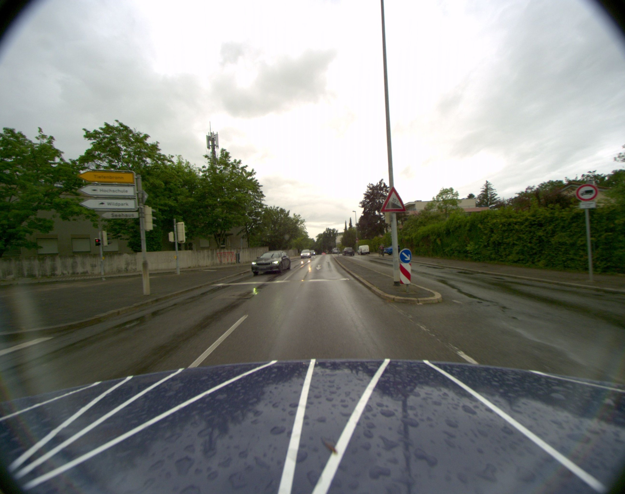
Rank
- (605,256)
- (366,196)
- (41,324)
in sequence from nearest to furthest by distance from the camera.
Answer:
(41,324) → (605,256) → (366,196)

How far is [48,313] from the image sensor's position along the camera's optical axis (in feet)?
19.8

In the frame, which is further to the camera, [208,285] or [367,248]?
[367,248]

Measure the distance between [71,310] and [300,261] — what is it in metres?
23.4

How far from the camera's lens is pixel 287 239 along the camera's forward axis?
59.5m

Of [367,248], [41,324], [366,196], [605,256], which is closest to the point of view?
[41,324]

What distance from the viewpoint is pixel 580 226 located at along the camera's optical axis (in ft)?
29.9

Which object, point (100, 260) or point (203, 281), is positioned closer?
point (203, 281)

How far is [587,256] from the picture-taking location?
8810mm

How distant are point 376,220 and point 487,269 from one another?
36564 millimetres

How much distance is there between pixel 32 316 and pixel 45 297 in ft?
11.8

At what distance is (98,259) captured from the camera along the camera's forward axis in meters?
17.7

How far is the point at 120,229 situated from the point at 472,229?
95.3 ft

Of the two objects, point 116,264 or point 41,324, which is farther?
point 116,264

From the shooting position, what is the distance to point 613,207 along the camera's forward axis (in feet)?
27.2

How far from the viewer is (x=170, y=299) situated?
766 cm

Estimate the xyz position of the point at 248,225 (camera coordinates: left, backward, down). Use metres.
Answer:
(9.09, -30.75, -3.39)

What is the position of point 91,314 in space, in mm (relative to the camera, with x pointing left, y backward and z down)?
(5863, -5794, 1718)

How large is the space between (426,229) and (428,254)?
2414 millimetres

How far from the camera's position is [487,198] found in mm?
54823

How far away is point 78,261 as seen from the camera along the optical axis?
16939mm

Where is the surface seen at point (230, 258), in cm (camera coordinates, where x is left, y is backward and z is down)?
(1011, -2677, 114)

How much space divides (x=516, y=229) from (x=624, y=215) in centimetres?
355
